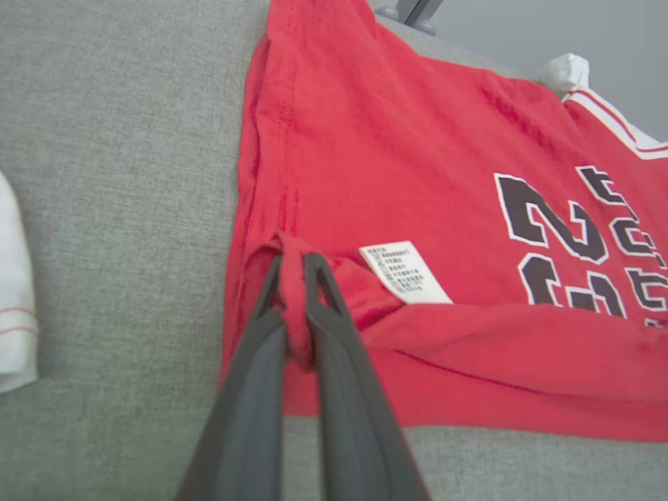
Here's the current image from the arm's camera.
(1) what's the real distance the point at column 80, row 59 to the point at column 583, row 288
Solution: roughly 27.9 cm
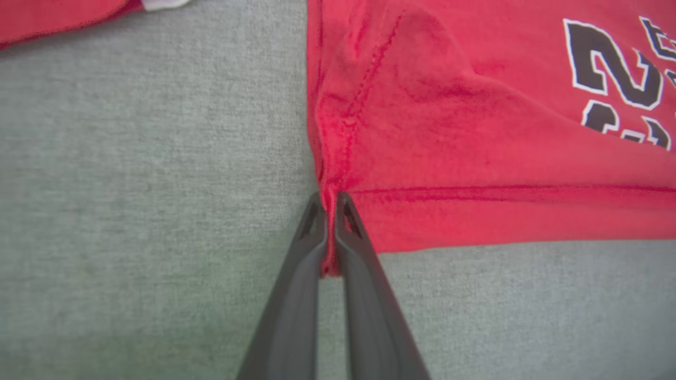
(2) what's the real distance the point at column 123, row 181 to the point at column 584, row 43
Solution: roughly 24.4 cm
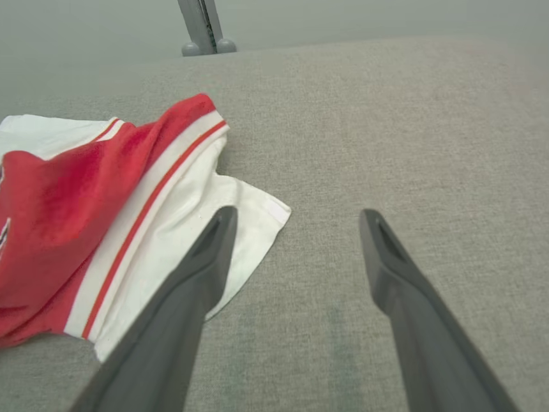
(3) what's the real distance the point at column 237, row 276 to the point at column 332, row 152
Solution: roughly 11.6 cm
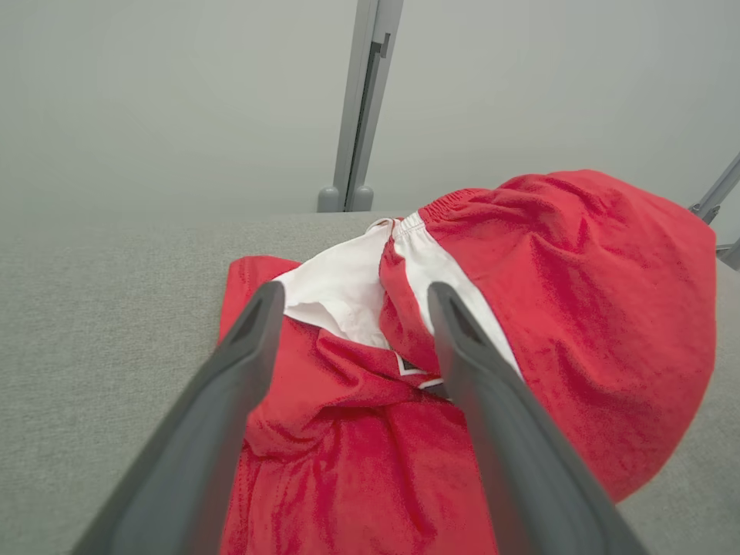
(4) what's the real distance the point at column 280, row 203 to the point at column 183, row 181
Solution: roughly 16.4 cm
